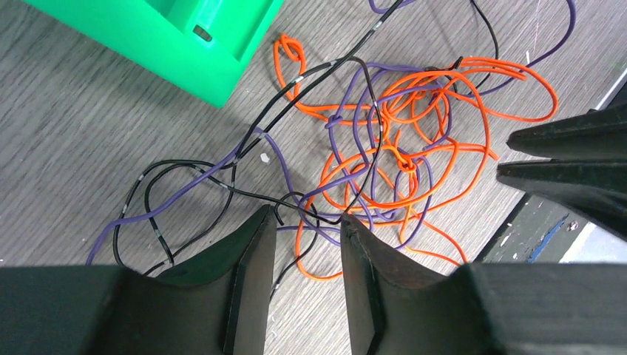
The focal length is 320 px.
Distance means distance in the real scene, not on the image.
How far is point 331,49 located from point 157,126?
8.1 centimetres

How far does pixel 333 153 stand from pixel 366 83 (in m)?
0.038

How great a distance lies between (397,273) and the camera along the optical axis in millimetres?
73

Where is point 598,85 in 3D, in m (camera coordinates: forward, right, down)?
(0.254, 0.229, -0.075)

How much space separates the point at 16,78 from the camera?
10.0cm

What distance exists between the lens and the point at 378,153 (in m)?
0.169

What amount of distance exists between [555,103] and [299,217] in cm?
18.9

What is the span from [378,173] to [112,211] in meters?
0.128

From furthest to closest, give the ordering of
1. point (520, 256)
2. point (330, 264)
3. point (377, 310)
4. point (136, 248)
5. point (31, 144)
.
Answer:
point (520, 256) → point (330, 264) → point (136, 248) → point (31, 144) → point (377, 310)

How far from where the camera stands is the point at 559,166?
0.414 feet

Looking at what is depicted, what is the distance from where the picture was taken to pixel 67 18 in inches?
1.86

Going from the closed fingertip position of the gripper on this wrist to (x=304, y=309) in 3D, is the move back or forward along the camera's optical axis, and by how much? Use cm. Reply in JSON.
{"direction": "forward", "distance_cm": 3.5}

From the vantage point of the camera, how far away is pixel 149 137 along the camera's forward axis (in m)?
0.122

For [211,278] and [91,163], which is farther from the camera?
[91,163]

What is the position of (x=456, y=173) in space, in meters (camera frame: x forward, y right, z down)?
(0.209, 0.094, -0.003)

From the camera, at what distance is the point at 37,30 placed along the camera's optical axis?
9.9cm

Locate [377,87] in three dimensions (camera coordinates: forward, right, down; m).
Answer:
(0.161, 0.032, -0.046)

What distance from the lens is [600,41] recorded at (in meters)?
0.237

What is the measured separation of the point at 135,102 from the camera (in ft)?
0.381

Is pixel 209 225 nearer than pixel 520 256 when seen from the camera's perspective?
Yes

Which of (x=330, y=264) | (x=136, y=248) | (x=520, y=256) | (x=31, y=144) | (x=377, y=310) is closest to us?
(x=377, y=310)

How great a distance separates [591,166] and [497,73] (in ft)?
0.336

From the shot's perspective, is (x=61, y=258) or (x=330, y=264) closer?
(x=61, y=258)

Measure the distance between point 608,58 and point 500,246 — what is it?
17.0 cm

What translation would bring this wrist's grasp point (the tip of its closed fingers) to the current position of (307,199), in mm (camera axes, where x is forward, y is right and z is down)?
(7, 0, -8)

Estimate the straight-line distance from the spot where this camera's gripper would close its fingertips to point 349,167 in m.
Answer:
0.037

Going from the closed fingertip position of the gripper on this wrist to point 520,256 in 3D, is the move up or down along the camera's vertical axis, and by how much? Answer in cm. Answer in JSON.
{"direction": "down", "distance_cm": 5.1}
